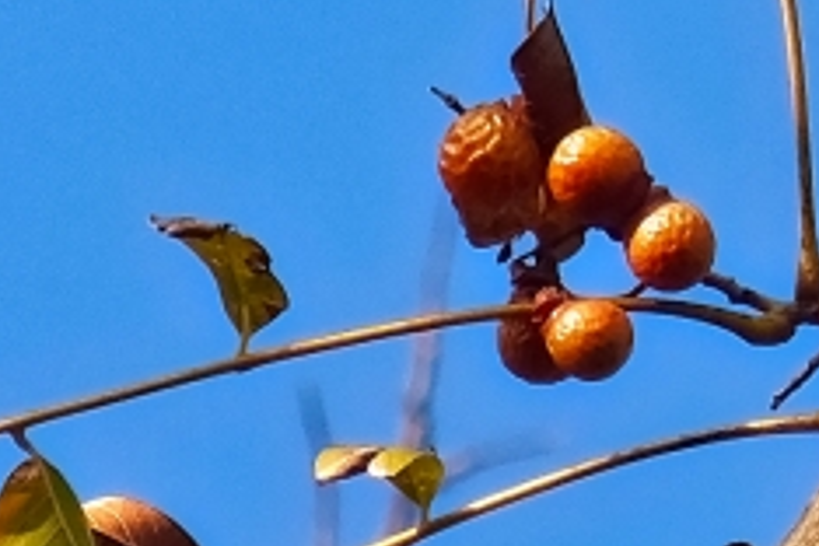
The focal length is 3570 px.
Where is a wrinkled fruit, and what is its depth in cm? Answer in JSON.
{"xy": [491, 169], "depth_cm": 73.2}
